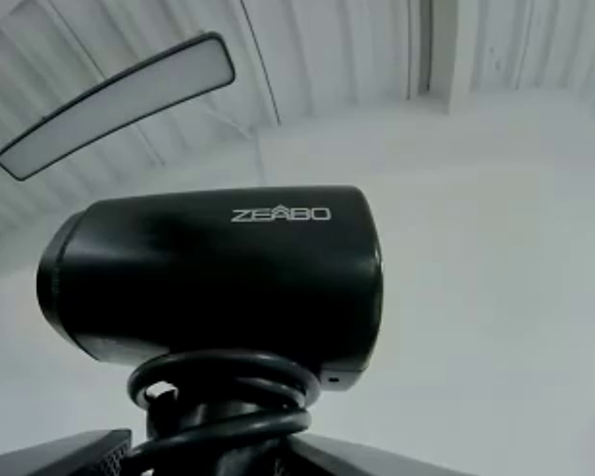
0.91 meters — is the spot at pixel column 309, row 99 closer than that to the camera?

no

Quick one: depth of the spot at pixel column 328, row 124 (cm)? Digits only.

153.5

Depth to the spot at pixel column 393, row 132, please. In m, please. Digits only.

1.433

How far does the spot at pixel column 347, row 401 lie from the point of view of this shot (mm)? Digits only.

799

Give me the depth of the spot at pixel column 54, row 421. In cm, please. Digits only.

80.1

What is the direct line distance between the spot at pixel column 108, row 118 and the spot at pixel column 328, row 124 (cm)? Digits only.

104.4

